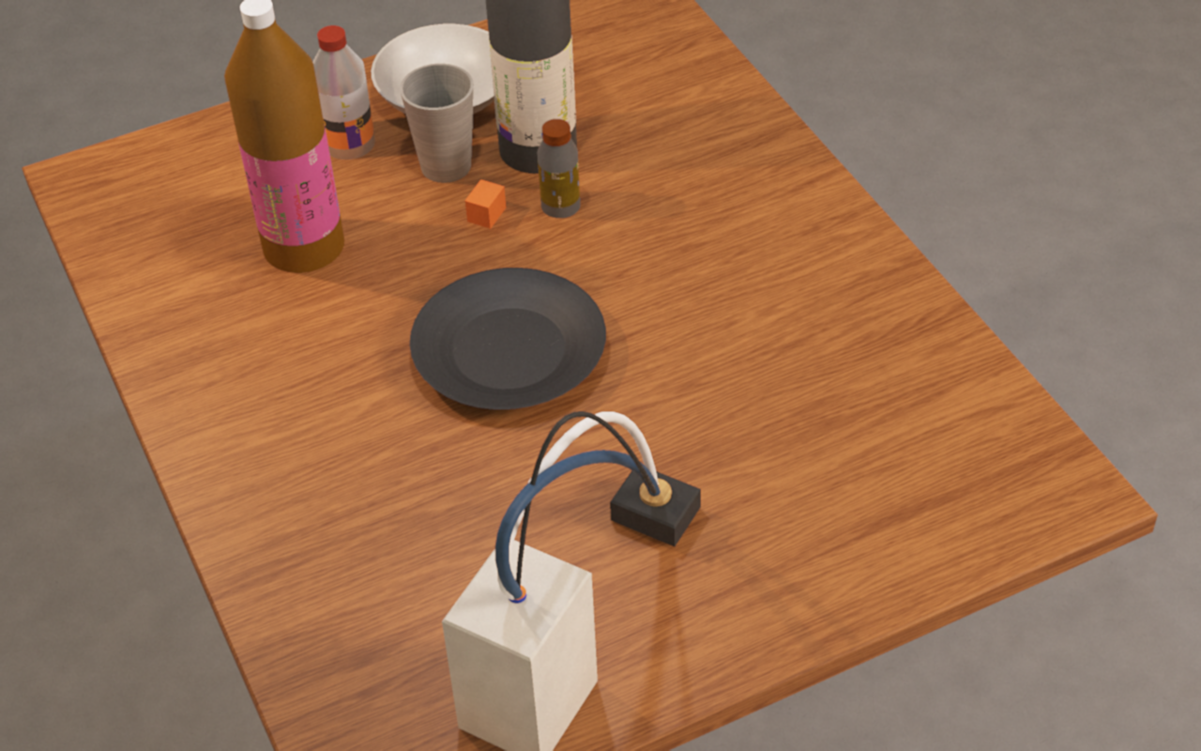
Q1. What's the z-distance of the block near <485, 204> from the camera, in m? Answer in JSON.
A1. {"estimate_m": 2.01}

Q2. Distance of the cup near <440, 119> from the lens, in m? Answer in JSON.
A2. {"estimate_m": 2.01}

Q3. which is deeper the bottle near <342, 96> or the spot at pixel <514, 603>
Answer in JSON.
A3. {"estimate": "bottle near <342, 96>"}

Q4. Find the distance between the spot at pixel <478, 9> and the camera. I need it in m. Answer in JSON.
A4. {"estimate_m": 3.75}

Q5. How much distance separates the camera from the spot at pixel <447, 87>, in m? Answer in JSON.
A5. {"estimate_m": 2.06}

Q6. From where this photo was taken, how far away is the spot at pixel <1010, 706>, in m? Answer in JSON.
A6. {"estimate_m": 2.62}

